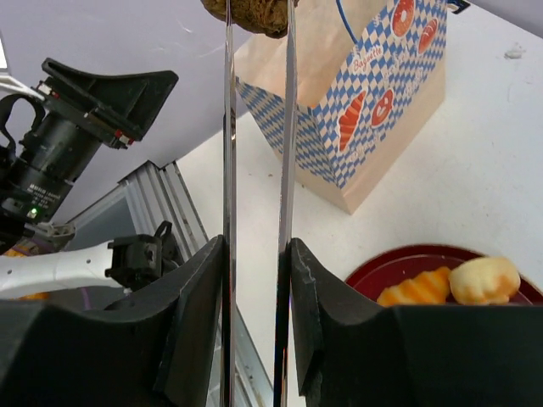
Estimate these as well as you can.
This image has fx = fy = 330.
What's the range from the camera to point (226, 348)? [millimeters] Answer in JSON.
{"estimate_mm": 123}
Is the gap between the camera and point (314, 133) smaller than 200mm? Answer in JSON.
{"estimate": false}
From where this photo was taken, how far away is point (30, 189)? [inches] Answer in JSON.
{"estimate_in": 12.5}
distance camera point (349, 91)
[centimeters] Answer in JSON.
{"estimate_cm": 36.8}
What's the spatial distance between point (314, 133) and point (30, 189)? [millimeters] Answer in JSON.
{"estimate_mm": 294}
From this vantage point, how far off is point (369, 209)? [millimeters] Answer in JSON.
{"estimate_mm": 557}
